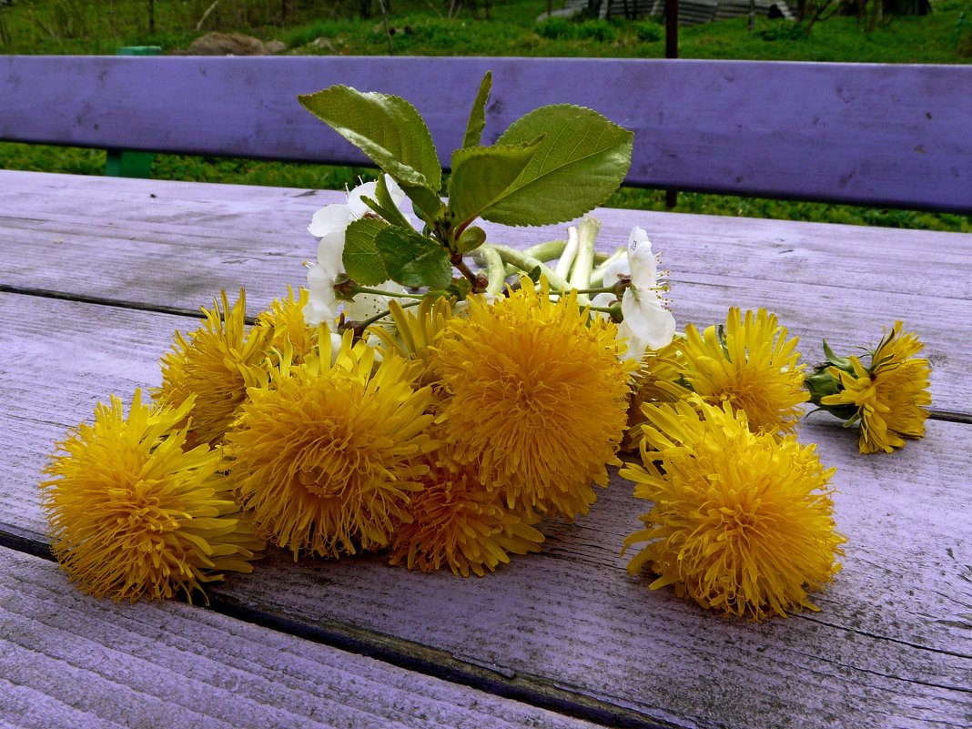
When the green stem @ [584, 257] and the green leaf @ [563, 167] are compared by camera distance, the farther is the green stem.
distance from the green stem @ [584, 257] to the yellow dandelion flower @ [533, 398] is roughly 114 millimeters
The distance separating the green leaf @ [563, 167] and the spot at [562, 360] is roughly 41 millimeters.
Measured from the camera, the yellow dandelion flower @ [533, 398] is 228 millimeters away.
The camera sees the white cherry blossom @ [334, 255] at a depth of 251 millimeters.
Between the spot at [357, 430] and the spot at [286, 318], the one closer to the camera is the spot at [357, 430].
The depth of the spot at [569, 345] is 226 millimeters.
